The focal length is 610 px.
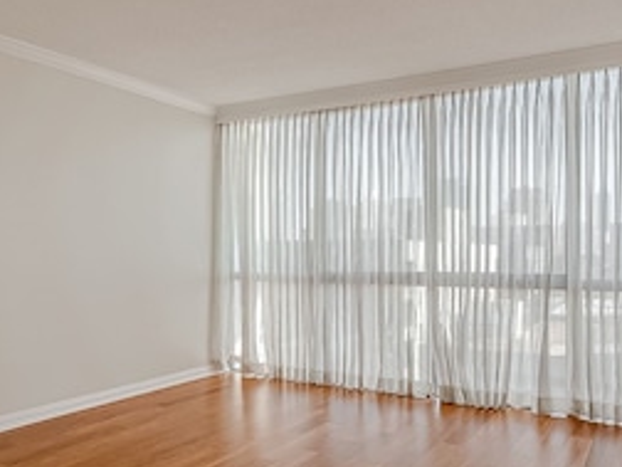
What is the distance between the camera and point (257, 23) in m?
3.95

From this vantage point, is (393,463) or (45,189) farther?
(45,189)

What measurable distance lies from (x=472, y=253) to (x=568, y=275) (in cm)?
70

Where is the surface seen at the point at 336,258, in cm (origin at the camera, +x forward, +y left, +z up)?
(565, -19, -24)

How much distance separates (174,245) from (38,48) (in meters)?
2.17

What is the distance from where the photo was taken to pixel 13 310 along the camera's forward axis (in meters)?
4.03

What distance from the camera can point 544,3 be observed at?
3832mm

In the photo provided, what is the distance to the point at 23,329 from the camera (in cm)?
410

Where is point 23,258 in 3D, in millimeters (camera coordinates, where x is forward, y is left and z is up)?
(4126, 2090, -182)

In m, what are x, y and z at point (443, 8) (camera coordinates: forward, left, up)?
(3.84, -0.75, 1.34)

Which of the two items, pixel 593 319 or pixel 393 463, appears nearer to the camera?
pixel 393 463

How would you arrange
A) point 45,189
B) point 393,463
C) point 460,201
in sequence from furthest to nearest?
point 460,201, point 45,189, point 393,463

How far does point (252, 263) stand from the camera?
6.04 metres

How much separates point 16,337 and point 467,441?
3160mm

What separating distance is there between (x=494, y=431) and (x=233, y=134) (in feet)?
12.0

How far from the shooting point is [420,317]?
5.28 meters

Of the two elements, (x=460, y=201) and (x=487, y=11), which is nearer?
(x=487, y=11)

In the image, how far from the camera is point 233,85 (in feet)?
17.8

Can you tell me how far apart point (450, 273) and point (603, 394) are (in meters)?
1.37

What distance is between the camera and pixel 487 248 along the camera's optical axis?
5003 millimetres

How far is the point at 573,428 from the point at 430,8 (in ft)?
9.83

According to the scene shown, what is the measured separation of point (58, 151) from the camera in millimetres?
4429

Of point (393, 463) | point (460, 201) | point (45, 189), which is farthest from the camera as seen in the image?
point (460, 201)
